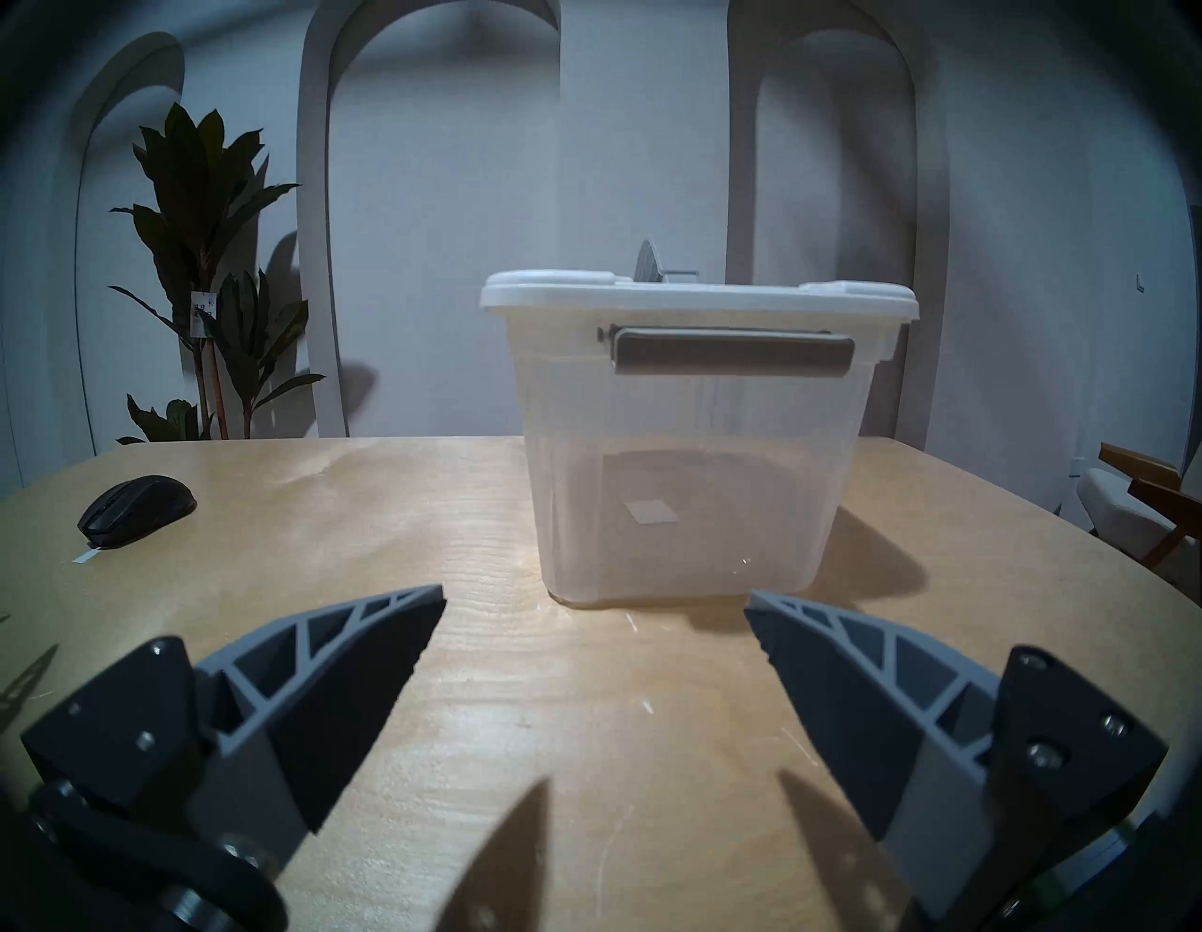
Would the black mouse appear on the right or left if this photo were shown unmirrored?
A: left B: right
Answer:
A
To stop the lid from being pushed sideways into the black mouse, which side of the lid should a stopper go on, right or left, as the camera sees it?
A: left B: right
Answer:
A
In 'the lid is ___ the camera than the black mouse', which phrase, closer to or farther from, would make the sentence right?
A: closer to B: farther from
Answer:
A
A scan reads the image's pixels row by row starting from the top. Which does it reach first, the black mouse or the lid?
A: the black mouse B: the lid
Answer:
B
